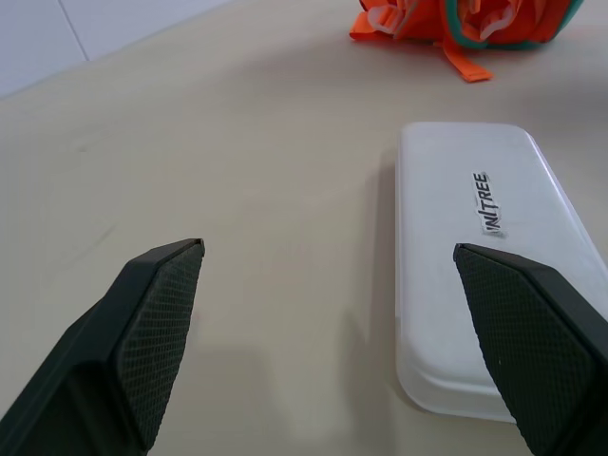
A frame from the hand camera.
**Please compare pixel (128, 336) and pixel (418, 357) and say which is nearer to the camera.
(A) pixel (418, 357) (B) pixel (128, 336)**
(B) pixel (128, 336)

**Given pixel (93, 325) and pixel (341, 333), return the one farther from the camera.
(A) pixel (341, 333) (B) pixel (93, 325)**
(A) pixel (341, 333)

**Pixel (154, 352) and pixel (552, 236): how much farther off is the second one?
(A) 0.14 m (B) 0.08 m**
(B) 0.08 m

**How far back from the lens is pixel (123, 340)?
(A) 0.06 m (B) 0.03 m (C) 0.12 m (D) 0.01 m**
(A) 0.06 m

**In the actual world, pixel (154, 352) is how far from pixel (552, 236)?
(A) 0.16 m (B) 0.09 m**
(A) 0.16 m

